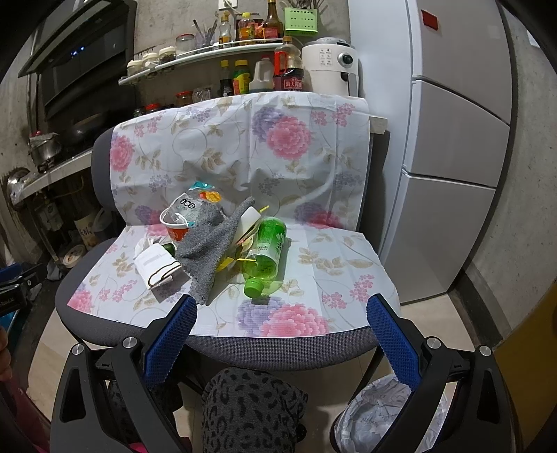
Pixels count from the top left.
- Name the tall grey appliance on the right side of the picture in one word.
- Refrigerator
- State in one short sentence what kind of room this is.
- It is a kitchen.
- What's the depth to pixel [426, 118] in centimetres?
- 38.3 cm
- i need the depth for the bottle at pixel [265, 251]
In centimetres, please.
- 38.8 cm
- Which sits in front relative to the camera, pixel [183, 92] or pixel [335, 184]?
- Pixel [335, 184]
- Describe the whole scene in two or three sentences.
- A kitchen is seen from above a table covered with a floral cloth, on which lie a grey cloth, a green container and some other items. Behind it, a shelf holds bottles, jars and a white appliance, with a tall grey refrigerator to the right and cookware to the left. Dark gripper fingers reach in from the bottom of the view.
- Could you estimate how far pixel [427, 359] is from the camera in centimetres?
- 5.6 cm
